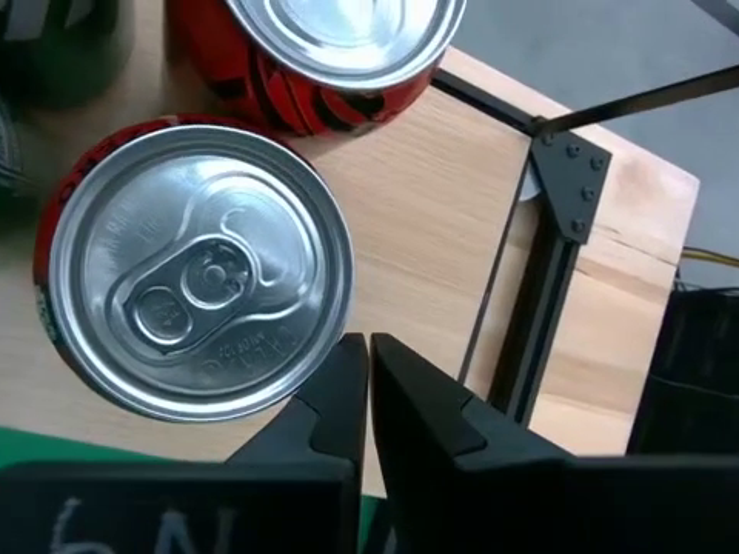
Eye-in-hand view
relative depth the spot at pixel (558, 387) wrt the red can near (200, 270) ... 10.1 inches
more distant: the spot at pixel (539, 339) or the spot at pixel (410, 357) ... the spot at pixel (539, 339)
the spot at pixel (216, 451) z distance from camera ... 8.5 inches
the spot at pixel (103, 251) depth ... 3.2 inches
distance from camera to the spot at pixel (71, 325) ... 3.2 inches
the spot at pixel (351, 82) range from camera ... 3.8 inches
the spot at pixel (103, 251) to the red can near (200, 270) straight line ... 0.7 inches
